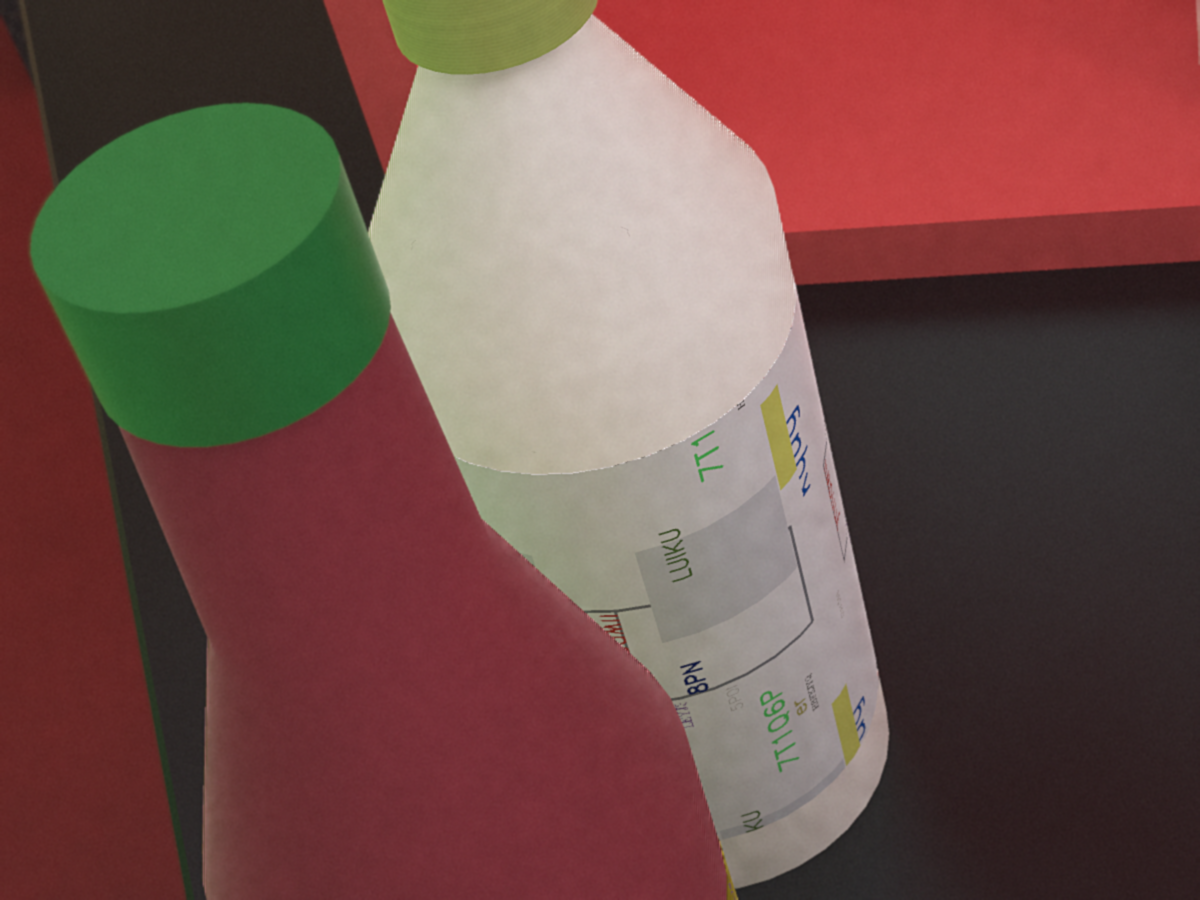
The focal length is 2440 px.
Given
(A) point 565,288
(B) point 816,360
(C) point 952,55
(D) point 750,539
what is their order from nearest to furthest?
(A) point 565,288 → (D) point 750,539 → (B) point 816,360 → (C) point 952,55

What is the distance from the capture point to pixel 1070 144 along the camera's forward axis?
1.782ft

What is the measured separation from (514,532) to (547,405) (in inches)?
1.23

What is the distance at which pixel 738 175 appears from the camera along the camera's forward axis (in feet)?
1.200

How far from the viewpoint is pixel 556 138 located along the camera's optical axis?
34.5 cm

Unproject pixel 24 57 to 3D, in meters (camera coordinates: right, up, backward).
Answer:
(-0.447, 0.305, -1.895)

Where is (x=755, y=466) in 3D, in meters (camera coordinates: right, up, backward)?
(0.024, -0.003, -0.379)

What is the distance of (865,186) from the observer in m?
0.548

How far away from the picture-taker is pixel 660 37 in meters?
0.607

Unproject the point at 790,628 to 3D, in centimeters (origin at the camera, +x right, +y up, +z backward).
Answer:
(3.2, -3.0, -40.4)

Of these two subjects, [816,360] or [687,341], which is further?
[816,360]

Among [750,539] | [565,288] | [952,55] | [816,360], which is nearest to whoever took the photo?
[565,288]

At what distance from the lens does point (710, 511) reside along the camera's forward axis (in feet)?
1.239

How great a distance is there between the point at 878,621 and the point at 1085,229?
0.109 meters

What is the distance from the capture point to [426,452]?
244 millimetres

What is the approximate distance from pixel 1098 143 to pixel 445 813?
1.078 ft

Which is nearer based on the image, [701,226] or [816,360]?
[701,226]

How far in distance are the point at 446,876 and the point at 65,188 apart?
0.083m

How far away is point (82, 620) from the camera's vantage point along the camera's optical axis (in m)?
1.486

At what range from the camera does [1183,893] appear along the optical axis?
41.9 cm

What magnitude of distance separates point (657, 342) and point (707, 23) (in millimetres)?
270

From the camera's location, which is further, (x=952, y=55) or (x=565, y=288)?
(x=952, y=55)

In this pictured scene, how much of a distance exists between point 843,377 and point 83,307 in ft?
1.070
